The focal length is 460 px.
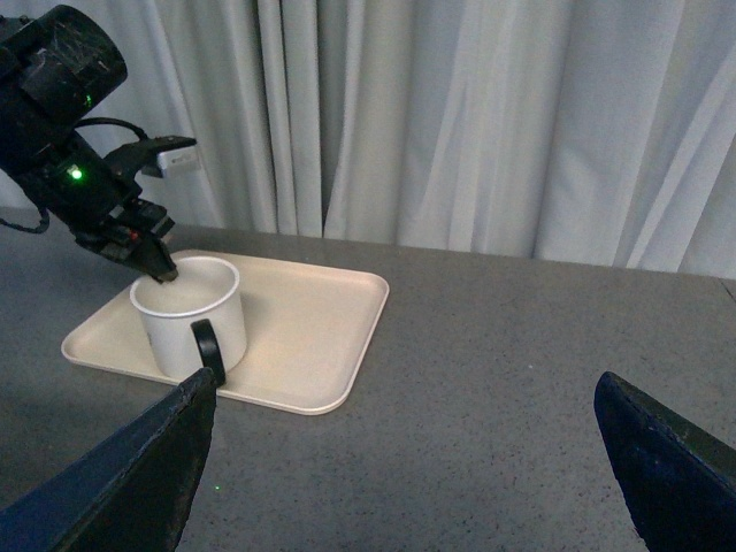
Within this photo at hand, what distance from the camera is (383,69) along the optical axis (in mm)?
529

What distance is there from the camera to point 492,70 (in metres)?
0.487

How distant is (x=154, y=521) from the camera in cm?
7.6

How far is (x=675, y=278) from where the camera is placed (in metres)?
0.577

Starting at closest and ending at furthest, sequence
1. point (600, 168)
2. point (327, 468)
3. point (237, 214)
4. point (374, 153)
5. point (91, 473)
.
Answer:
point (91, 473), point (327, 468), point (600, 168), point (374, 153), point (237, 214)

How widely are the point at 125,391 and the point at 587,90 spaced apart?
545 mm

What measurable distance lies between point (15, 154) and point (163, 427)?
1.120ft

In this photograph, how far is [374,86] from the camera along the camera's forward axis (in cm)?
54.0

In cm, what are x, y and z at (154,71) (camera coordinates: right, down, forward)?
(-28.1, -27.6, 59.7)

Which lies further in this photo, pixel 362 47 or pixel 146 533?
pixel 362 47

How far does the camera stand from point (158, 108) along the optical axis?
631mm

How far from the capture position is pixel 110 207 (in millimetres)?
370

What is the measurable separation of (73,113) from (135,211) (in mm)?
94

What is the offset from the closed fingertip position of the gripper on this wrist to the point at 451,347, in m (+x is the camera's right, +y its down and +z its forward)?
(0.076, 0.045, 0.365)

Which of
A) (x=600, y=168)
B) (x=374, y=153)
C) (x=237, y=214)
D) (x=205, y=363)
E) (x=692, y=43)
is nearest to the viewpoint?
(x=205, y=363)

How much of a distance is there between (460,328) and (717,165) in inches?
12.57

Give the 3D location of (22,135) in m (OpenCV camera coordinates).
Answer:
(-0.239, -0.101, 0.313)

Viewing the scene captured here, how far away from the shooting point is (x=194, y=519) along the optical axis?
12.41 inches

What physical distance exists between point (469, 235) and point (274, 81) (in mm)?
314

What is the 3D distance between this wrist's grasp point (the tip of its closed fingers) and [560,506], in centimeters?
28.9

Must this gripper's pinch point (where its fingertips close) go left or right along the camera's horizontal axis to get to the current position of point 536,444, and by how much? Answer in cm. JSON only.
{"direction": "right", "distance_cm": 12.7}

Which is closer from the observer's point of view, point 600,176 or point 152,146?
point 152,146

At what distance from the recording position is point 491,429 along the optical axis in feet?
1.241

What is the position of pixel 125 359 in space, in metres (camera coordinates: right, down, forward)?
(-0.241, 0.077, 0.452)

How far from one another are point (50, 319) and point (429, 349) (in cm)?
42.4

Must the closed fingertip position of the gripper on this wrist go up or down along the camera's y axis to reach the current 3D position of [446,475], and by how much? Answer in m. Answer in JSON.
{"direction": "down", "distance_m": 0.123}

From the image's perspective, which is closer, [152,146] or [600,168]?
[152,146]
